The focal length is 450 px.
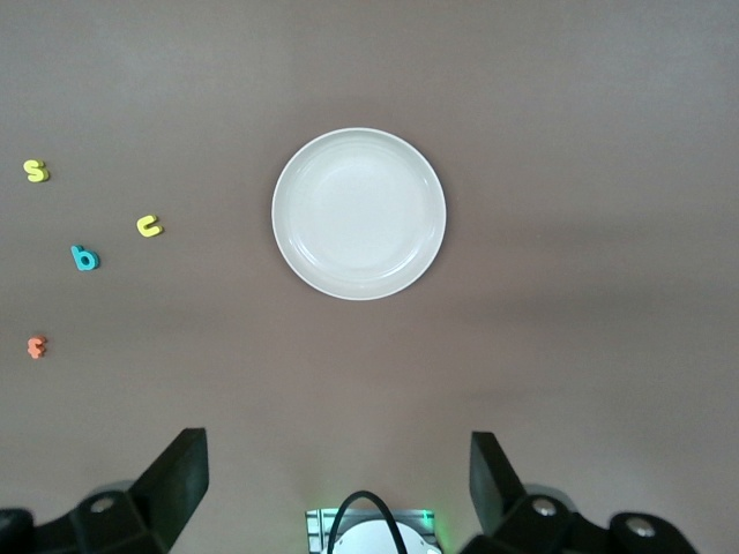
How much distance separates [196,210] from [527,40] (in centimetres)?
41.6

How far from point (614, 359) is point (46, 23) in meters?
0.774

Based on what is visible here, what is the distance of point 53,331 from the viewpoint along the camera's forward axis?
59.2 cm

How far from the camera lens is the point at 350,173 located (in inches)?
20.21

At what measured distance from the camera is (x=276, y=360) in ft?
1.962

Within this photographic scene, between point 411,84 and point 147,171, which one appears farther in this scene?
point 147,171

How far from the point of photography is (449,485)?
656 millimetres

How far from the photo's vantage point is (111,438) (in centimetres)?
64.6

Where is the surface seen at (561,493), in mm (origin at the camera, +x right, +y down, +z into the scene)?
(280, 318, 656)

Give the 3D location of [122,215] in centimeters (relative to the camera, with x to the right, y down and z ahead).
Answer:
(-30.3, -7.7, 53.9)

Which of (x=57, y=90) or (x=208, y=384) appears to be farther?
(x=208, y=384)

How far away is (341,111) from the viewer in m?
0.495

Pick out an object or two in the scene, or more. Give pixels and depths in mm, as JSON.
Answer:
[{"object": "beige plate", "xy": [359, 215], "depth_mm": 529}]

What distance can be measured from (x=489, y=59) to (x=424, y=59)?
0.069 m

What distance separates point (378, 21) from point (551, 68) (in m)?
0.192

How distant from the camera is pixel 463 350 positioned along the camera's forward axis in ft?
1.919

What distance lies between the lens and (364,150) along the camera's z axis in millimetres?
503

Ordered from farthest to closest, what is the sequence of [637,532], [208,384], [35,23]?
1. [208,384]
2. [35,23]
3. [637,532]
